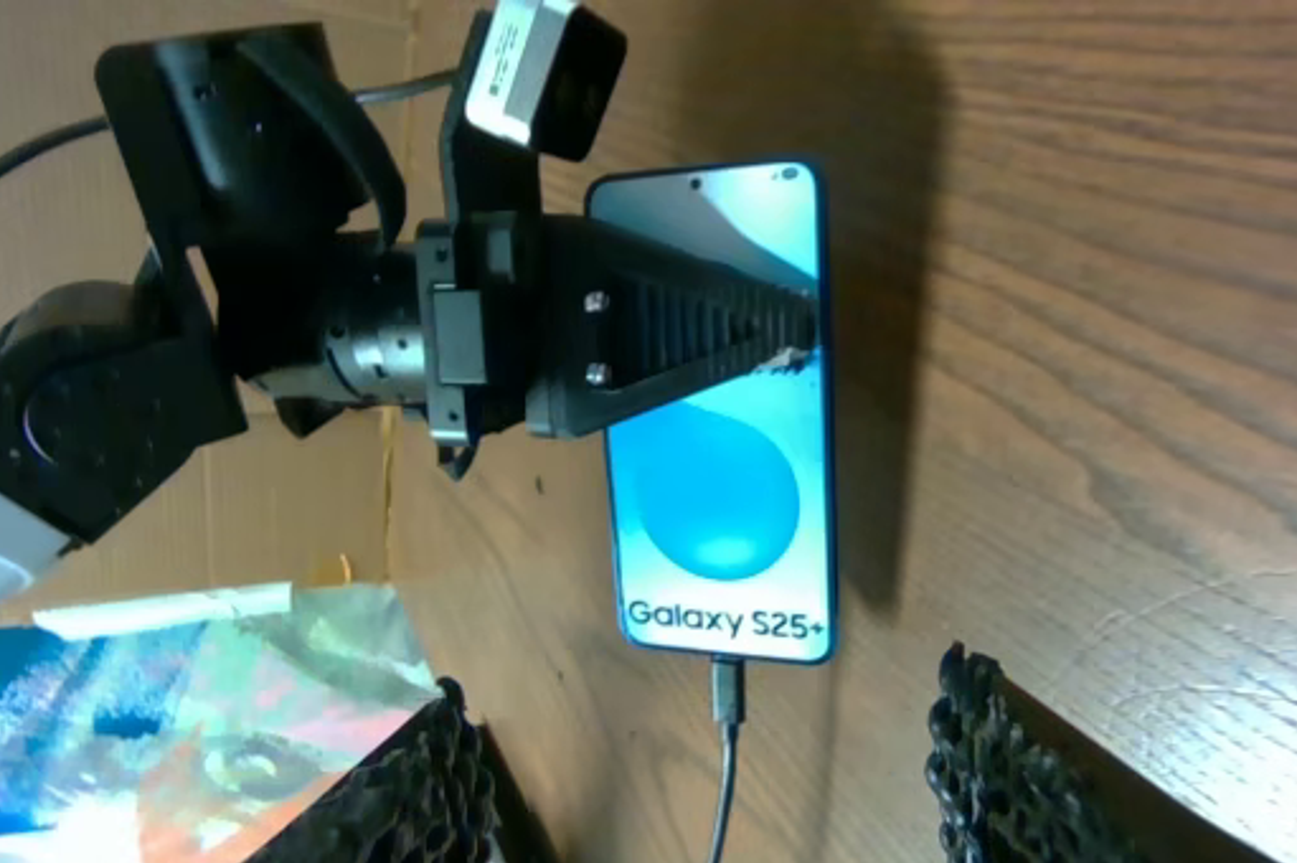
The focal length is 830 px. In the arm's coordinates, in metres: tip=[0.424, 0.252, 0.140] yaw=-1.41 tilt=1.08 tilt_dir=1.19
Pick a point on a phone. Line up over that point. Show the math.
Phone: pixel (724, 455)
Spot straight below the gripper: (1282, 637)
Offset right in the picture ~ -0.127 m
Offset up in the picture ~ 0.042 m
Picture right, in the arm's axes = (cos(yaw), sin(yaw)) = (cos(-1.41), sin(-1.41)) = (0.160, -0.987)
Picture up, in the arm's axes = (-sin(yaw), cos(yaw)) = (0.987, 0.160)
Move = offset right * picture right + offset up * picture up = -0.127 * (0.160, -0.987) + 0.042 * (0.987, 0.160) = (0.021, 0.132) m
New position = tip + move = (0.424, 0.252) + (0.021, 0.132) = (0.445, 0.384) m
Length of the move = sqrt(0.021**2 + 0.132**2) = 0.134 m
Lined up before the move (within 0.02 m)? 0.134 >= 0.02, so no
